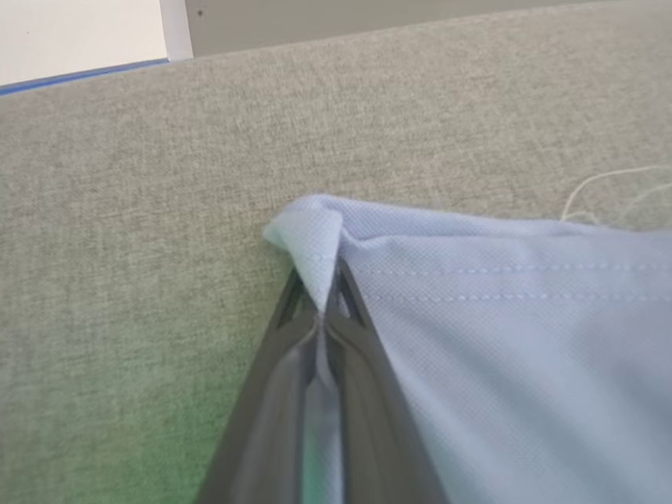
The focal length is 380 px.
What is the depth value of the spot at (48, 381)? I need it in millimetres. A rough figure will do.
87 mm.
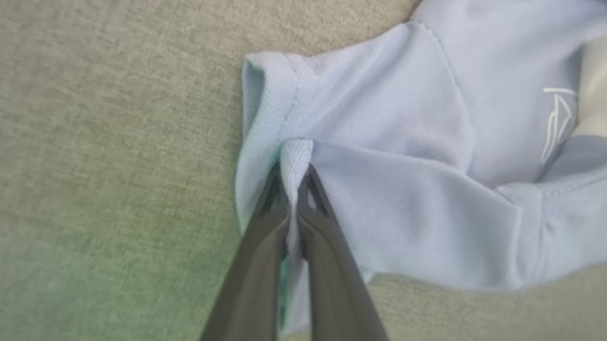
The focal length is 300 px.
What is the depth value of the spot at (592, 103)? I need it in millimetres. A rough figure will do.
143 mm.
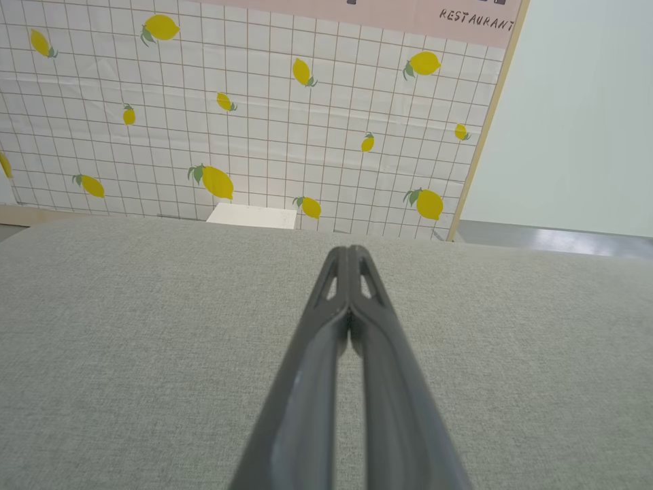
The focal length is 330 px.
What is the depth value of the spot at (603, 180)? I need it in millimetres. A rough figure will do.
1054 mm.
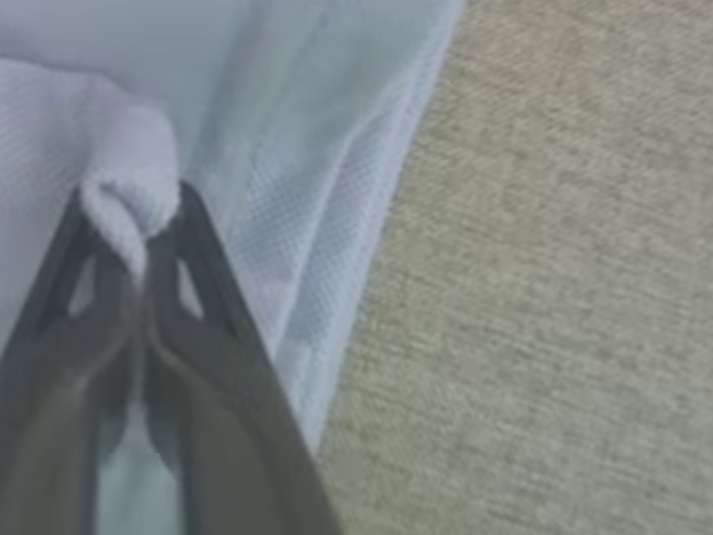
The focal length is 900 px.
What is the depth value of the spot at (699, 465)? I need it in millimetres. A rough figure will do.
139 mm.
